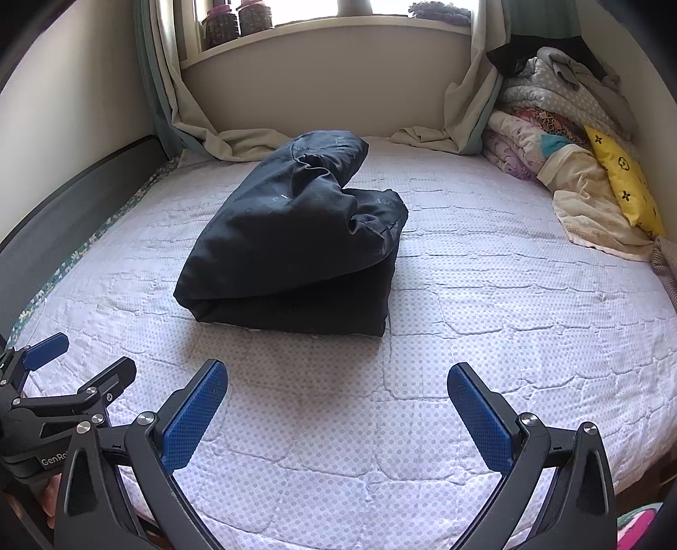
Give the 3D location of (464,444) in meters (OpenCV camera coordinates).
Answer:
(0.108, 0.129, 0.168)

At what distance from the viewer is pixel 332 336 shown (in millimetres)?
274

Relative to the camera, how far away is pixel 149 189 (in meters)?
0.812

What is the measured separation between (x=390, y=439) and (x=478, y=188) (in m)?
0.559

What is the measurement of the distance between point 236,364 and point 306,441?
0.114m

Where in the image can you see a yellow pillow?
[626,181]

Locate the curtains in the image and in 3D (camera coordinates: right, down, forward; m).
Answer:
(457,109), at (0.445, -0.650, 0.700)

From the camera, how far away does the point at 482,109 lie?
0.599 metres

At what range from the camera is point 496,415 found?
68 millimetres

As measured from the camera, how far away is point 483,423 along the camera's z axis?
0.238 feet

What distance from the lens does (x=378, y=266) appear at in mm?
271

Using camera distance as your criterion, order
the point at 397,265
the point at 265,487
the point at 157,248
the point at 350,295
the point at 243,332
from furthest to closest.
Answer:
the point at 157,248
the point at 397,265
the point at 243,332
the point at 350,295
the point at 265,487

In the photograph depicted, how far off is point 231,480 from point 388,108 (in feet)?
3.702

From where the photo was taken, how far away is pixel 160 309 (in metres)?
0.327

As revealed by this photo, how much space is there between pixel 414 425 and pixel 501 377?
98 millimetres

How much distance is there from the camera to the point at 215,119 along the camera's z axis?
86.6cm

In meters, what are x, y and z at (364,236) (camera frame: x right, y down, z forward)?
(0.022, -0.039, 0.189)

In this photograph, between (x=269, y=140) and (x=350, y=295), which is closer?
(x=350, y=295)

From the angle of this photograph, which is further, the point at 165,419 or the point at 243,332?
the point at 243,332
